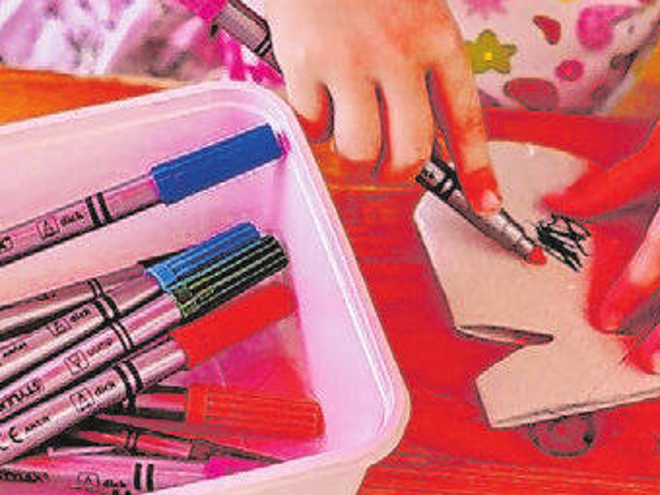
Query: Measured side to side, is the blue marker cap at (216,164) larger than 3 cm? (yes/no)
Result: No.
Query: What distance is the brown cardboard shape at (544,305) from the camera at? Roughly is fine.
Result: 58 cm.
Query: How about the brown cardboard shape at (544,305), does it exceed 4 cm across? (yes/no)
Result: Yes.
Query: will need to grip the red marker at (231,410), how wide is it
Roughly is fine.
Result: 1 cm.
